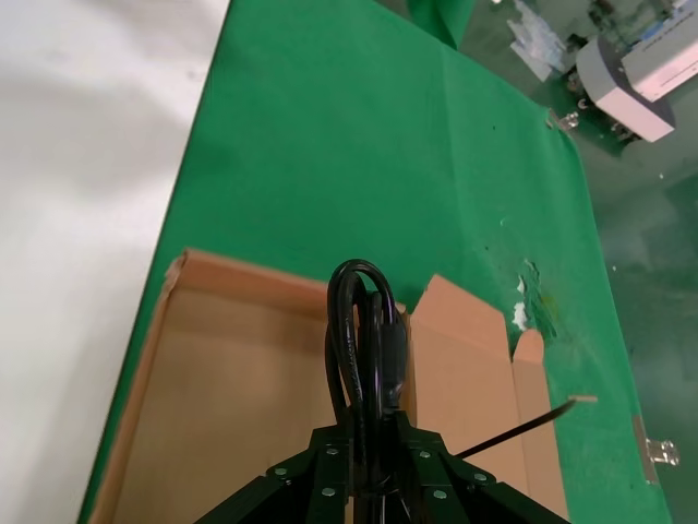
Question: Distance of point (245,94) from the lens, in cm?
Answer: 41.6 cm

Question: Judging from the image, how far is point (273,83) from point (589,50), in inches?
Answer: 118.6 in

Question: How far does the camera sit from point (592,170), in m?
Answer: 2.533 m

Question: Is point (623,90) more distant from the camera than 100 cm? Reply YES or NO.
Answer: YES

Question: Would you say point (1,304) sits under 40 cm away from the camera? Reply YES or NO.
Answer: YES

